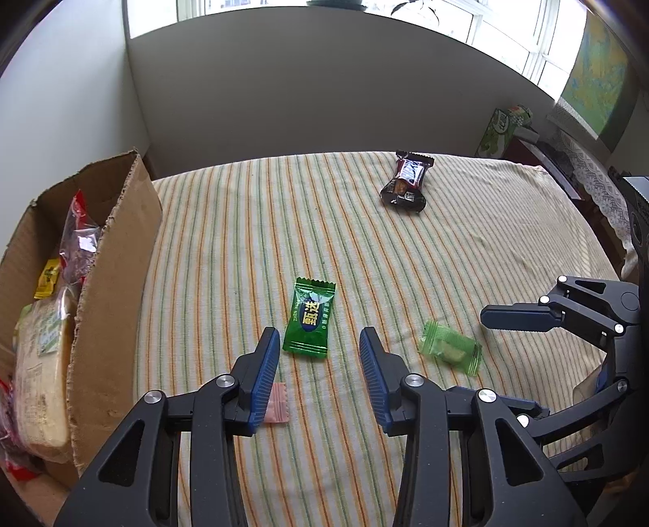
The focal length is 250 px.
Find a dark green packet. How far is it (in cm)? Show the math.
Location: (305, 335)
Edges: (291, 314), (328, 320)
Apparent span = √((328 − 291)² + (320 − 314)²) = 37 px
Real span ≈ 2.2 cm
Depth = focal length × real span / apparent span = 250 × 2.2 / 37 = 14.9 cm
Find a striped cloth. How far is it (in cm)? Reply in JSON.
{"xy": [497, 231], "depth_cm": 20.4}
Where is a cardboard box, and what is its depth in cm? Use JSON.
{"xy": [122, 202], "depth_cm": 10.9}
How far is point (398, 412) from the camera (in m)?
0.064
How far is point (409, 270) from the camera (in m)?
0.171
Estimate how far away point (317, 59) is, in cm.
44.0
